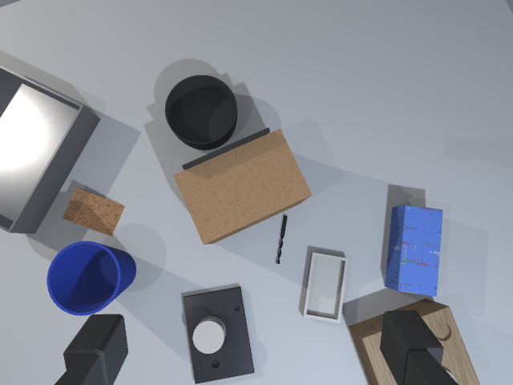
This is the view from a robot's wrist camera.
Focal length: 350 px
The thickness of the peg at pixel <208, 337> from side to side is 0.037 metres.
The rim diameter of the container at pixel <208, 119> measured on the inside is 0.089 metres.
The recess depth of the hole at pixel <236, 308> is 0.005 metres.
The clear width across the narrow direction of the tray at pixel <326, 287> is 0.039 metres.
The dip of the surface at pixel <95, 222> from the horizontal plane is 16 deg.
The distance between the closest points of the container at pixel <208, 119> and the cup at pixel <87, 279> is 0.154 metres.
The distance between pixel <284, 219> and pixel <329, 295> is 0.113 metres.
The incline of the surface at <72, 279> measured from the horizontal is 82 deg.
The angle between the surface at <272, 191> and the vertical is 90 deg.
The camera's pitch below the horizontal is 82 deg.
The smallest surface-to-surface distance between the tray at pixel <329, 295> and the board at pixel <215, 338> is 0.072 metres.
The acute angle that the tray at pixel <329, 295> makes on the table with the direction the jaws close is 80 deg.
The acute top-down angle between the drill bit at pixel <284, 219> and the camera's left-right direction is 80 deg.
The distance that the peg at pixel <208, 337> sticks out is 0.027 metres.
